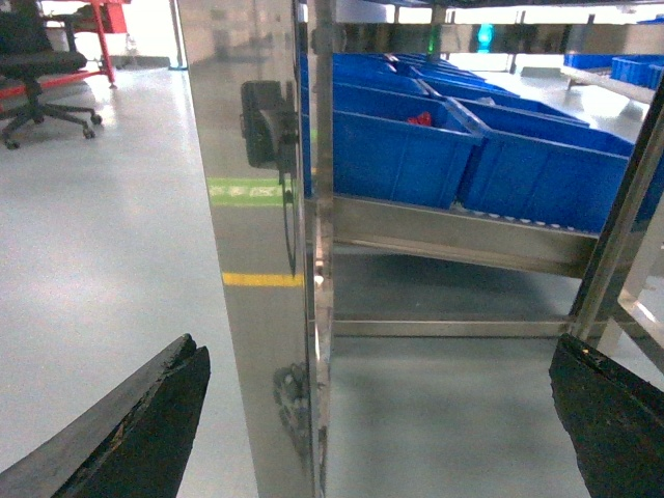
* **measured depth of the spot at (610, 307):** 80.3 cm
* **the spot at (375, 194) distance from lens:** 86.3 cm
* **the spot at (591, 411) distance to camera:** 8.6 cm
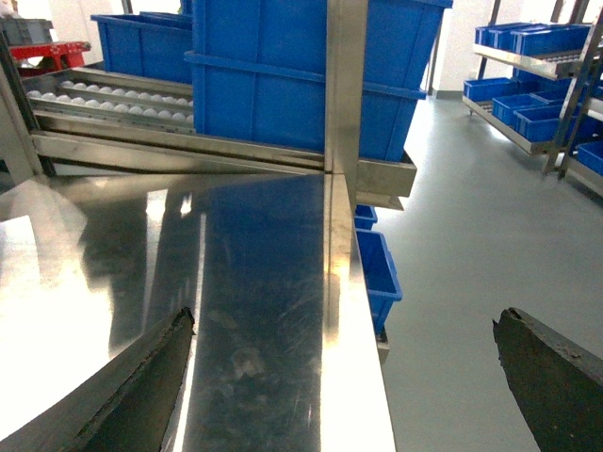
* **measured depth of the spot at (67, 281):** 44.1 cm
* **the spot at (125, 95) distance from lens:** 105.6 cm
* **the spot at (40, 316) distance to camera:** 39.0 cm
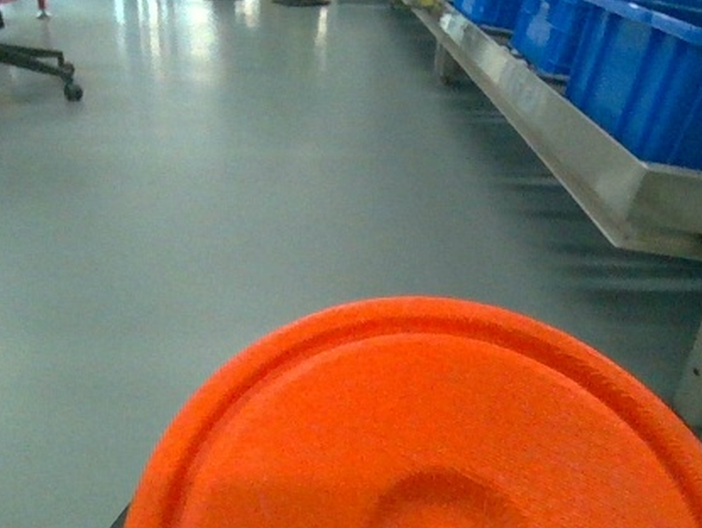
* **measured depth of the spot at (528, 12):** 142.6 cm
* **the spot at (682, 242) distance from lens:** 87.9 cm
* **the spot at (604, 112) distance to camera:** 99.5 cm
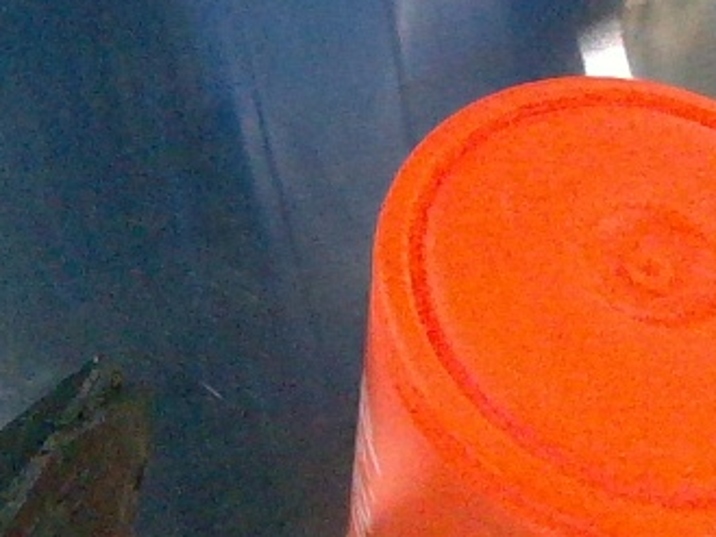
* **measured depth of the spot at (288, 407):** 16.1 cm
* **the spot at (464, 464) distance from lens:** 6.7 cm
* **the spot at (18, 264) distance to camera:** 17.4 cm
